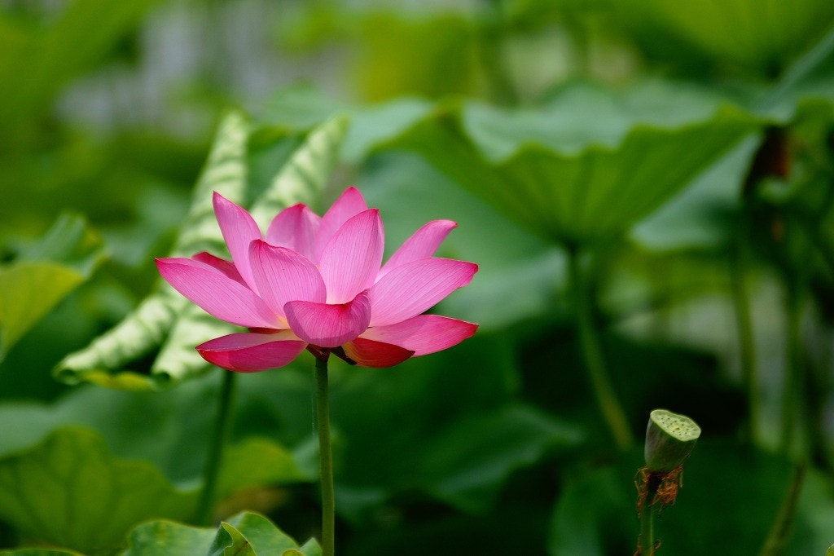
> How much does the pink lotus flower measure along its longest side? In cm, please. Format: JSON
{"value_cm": 19.5}
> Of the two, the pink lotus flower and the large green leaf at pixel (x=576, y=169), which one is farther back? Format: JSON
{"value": "large green leaf"}
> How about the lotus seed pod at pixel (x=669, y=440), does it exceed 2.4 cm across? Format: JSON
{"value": true}
